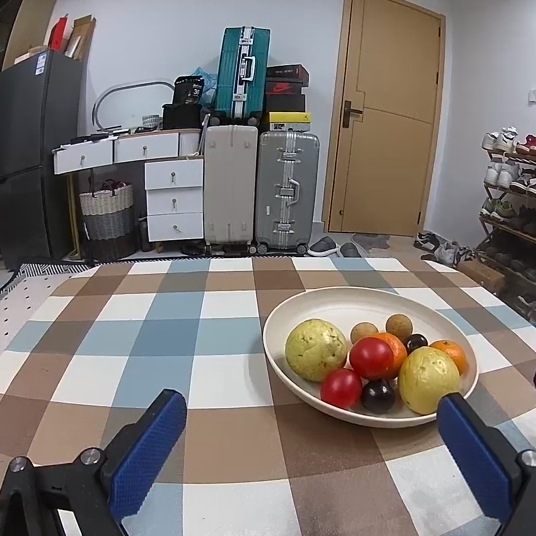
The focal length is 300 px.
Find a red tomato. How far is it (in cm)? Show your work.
Location: (369, 354)
Opposite edges: (356, 342), (387, 373)
Size in the image = sqrt((387 - 356)^2 + (373 - 342)^2) = 44 px
Actual size: about 3.2 cm
Distance from the camera = focal length * actual size / size in the image = 300 * 3.2 / 44 = 21.8 cm
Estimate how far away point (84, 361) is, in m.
0.224
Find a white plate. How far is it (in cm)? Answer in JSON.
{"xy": [342, 306], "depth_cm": 34.0}
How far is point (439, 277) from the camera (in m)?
0.490
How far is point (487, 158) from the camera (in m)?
1.694
